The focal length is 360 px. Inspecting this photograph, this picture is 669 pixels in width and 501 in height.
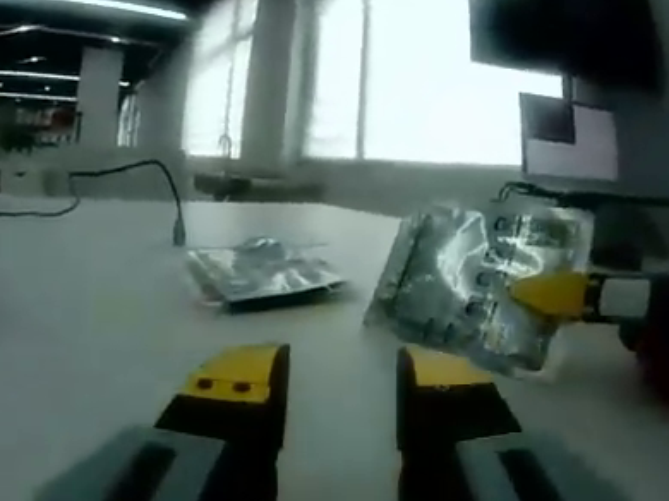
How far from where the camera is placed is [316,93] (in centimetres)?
219.4

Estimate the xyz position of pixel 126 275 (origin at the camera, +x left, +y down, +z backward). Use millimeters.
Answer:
(238, 36, -369)

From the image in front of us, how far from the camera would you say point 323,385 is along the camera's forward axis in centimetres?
20.7

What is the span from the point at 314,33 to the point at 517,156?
1.611 metres

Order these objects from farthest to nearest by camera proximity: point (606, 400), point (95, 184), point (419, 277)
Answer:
point (95, 184) > point (419, 277) > point (606, 400)

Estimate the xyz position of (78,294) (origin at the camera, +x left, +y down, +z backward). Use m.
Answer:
(0.247, 0.053, -0.288)

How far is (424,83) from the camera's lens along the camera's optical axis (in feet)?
5.148

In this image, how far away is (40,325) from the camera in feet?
0.692

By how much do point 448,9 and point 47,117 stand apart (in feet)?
17.228

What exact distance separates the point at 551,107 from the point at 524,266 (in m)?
0.835

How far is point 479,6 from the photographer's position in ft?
2.354

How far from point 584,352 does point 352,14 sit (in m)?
2.184

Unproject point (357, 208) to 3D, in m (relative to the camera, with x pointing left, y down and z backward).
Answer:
(-0.127, -0.229, -1.976)

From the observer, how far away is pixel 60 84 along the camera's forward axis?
12.032 ft

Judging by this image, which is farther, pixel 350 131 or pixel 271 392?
pixel 350 131

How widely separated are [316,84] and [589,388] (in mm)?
2333

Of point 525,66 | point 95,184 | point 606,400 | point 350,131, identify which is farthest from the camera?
point 350,131

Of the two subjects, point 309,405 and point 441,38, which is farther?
point 441,38

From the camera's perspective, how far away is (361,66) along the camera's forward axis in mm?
1861

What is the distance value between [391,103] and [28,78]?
16.814 ft

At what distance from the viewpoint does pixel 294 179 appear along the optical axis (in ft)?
7.796

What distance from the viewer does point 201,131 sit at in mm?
3637

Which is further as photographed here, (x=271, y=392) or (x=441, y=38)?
(x=441, y=38)
